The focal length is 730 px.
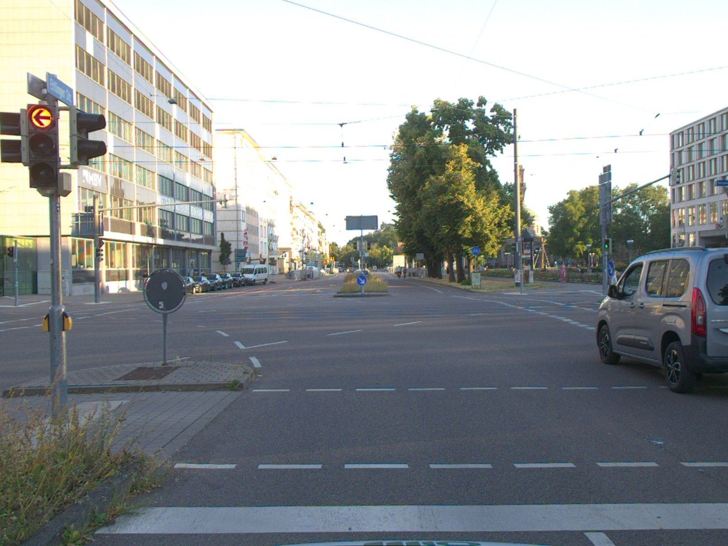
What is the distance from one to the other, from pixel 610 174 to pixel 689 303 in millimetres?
35746

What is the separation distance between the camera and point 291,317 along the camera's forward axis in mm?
24061

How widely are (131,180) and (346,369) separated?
58825 millimetres

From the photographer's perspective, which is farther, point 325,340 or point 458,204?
point 458,204

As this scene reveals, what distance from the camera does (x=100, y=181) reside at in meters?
58.2

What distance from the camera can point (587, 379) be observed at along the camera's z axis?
34.8ft

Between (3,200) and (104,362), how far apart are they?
45334 mm

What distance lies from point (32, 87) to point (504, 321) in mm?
14941

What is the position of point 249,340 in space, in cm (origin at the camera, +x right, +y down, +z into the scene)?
(-254, 143, 1636)

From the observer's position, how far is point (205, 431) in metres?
7.28

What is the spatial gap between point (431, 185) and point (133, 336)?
149 feet

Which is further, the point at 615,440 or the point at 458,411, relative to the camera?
the point at 458,411

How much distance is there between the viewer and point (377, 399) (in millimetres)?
9073

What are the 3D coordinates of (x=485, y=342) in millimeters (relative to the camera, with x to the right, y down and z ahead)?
(2583, 1406, 15594)

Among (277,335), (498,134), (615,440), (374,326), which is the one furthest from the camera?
(498,134)

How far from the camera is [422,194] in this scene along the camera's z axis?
2494 inches

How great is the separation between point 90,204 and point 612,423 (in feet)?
179

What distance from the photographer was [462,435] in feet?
23.4

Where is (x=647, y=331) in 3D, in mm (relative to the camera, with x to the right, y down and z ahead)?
(4103, 800, 10528)

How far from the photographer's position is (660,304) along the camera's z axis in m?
10.2

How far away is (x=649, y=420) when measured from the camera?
7.73 metres

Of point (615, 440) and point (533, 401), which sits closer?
point (615, 440)

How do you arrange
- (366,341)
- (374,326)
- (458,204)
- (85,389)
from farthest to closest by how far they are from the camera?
(458,204) → (374,326) → (366,341) → (85,389)
